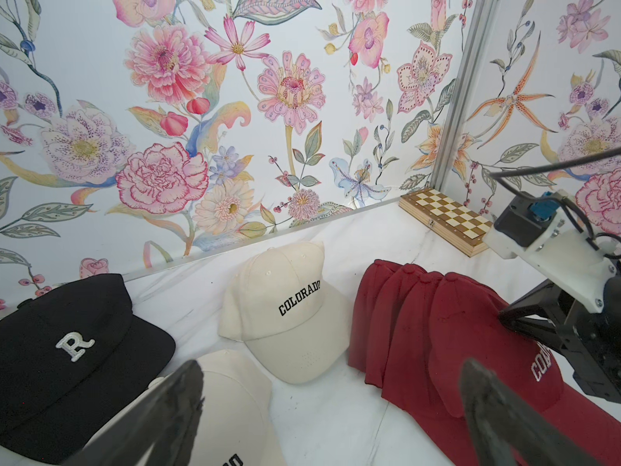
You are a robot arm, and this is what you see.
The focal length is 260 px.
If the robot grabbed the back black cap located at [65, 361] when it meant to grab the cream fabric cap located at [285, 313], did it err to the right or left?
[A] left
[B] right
[A] left

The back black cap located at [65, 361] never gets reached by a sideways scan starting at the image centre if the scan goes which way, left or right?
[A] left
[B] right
[B] right

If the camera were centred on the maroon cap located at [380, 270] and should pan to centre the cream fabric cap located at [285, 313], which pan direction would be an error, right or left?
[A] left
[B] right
[B] right

